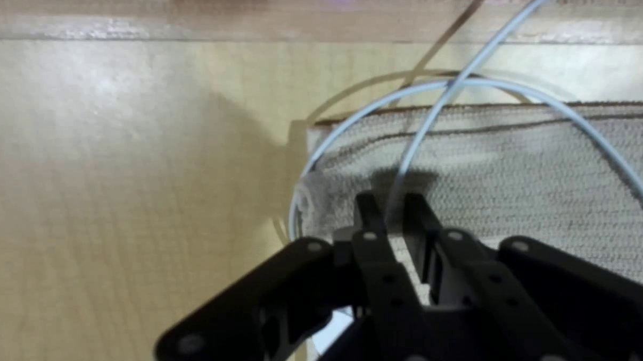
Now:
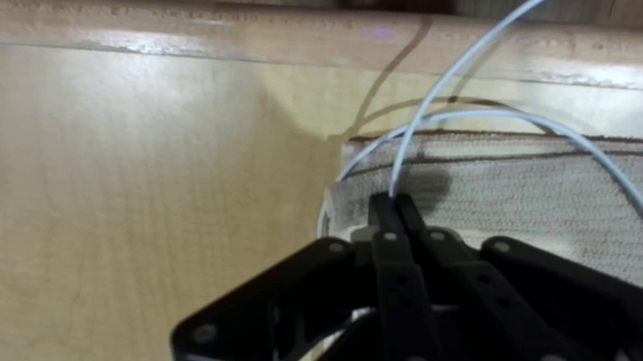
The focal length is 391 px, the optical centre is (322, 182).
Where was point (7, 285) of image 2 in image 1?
out of view
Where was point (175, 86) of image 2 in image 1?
[107, 75]
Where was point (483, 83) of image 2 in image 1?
[445, 49]
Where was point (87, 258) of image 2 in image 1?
[29, 278]
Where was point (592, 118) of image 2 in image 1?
[561, 79]
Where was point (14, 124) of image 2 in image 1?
out of view
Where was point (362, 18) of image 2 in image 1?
out of view
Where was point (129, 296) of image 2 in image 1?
[83, 315]
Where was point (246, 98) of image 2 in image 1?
[190, 83]
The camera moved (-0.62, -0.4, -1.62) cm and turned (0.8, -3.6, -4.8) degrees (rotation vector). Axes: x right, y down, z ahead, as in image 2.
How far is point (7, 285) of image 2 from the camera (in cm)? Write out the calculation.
In image 1: out of view, so can't triangulate
Estimated depth ≈ 25.0 cm
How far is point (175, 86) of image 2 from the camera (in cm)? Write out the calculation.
In image 1: (107, 75)
Lens distortion: small
Without the rotation = (107, 75) rotated by (-0.8, 3.6, 4.8) degrees = (148, 68)
Disparity in x = 148 - 175 = -27 px
Pixels from centre = 148 - 322 = -174 px
Depth = (focal length · move right - pixels from centre · move ahead) / disparity = (391 · (-0.62) - (-174) · (-1.62)) / (-27) = (-242.42 - 281.88) / (-27) = -524.3 / (-27) = 19.4 cm
